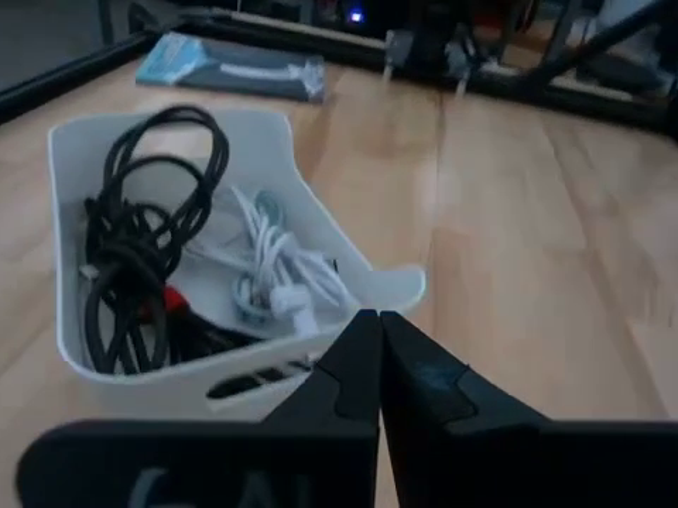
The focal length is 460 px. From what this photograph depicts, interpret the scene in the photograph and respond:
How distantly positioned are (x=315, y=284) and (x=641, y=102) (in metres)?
0.71

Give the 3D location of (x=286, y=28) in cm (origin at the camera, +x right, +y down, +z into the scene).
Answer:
(-8.6, -36.7, 74.6)

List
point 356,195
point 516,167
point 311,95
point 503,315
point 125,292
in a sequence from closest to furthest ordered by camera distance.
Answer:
point 125,292 < point 503,315 < point 356,195 < point 516,167 < point 311,95

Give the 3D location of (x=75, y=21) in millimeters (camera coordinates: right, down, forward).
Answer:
(-1799, -1587, 3122)

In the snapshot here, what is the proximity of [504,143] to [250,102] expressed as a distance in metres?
0.31

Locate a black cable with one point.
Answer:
(140, 232)

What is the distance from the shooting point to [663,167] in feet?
1.87

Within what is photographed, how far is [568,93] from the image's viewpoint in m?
0.69

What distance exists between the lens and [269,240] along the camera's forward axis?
0.26 meters

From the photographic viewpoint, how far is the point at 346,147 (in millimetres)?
474

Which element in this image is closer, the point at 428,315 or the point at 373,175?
the point at 428,315

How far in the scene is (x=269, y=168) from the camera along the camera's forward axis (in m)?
0.32

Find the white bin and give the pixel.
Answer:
(305, 370)

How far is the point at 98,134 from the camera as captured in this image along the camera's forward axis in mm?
276

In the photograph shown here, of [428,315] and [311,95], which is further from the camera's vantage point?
[311,95]

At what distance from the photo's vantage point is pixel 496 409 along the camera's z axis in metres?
0.06

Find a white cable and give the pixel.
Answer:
(286, 271)

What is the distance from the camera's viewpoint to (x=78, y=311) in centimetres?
19.5

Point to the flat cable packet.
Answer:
(233,64)

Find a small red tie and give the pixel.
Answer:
[177, 299]

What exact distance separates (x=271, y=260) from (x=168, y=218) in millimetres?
57

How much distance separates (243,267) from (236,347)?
51mm
